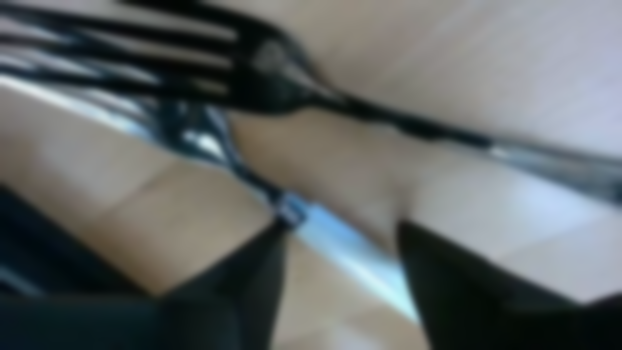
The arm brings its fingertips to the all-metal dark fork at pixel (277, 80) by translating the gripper 1.9 cm left, 5.1 cm up and 1.1 cm back.
